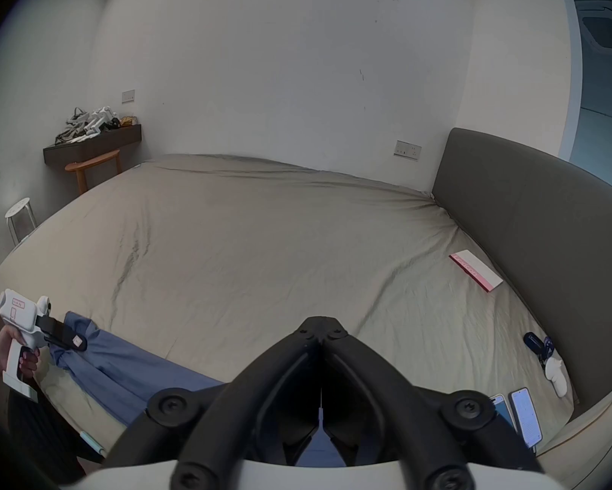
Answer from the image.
(1) From this vantage point, how far off is the pink-and-white booklet at column 475, row 271? A rough figure will do.
Solution: 0.61 m
(2) How far is the spot at pixel column 395, row 243 from me, looking through this camera? A rough figure will do.
Solution: 0.71 m
(3) Depth reading at the spot at pixel column 360, row 145? A rough figure will do.
Solution: 1.21 m
(4) Which is more close to camera, the spot at pixel column 191, row 262 or the spot at pixel column 402, row 269?
Solution: the spot at pixel column 191, row 262
